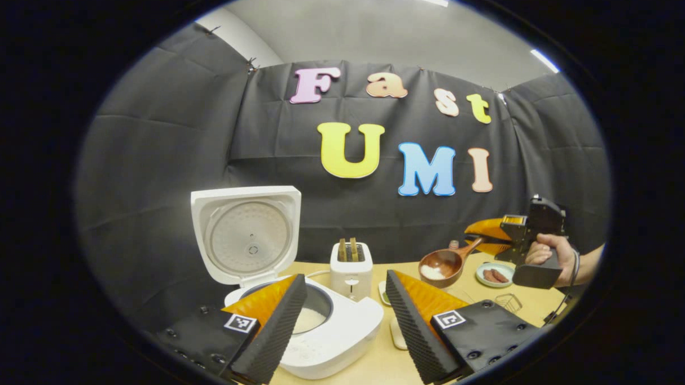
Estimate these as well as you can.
**Estimate depth: point x=245, y=122. Answer in cm. Round it.**
90 centimeters.

**Give me the depth of the white toaster near x=352, y=267. Answer in cm. Round it.**
51 centimeters.

**Figure out whether point x=399, y=249 or the white rice cooker near x=329, y=331 is nearer the camera.**
The white rice cooker near x=329, y=331.

**distance camera point x=488, y=182
Answer in cm. Round it.**
87 centimeters.

**Given point x=338, y=260 and point x=297, y=278, return the one closer to the camera.**
Point x=297, y=278.

**Is point x=258, y=309 in front of point x=446, y=123, as seen from the camera? Answer yes or no.**
Yes.

